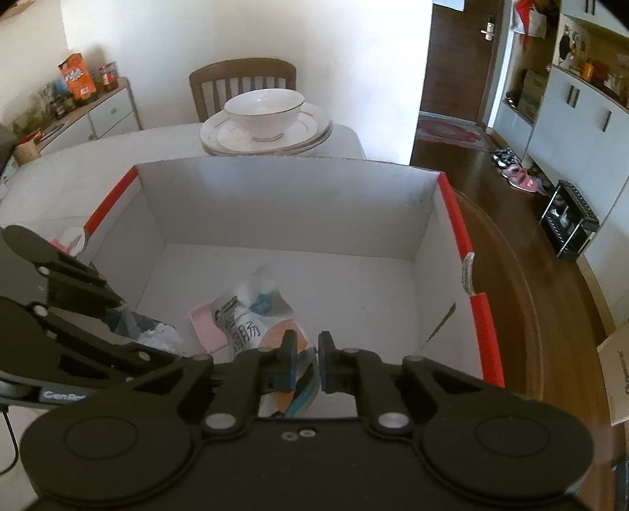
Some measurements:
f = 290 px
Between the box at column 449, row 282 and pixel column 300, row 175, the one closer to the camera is the box at column 449, row 282.
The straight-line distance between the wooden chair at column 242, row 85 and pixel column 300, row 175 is 103.6 cm.
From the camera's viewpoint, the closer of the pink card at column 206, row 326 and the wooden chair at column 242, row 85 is the pink card.
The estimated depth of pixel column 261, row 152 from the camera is 34.3 cm.
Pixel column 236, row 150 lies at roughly 37.2 cm from the camera.
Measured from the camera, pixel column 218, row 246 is 30.3 cm away.
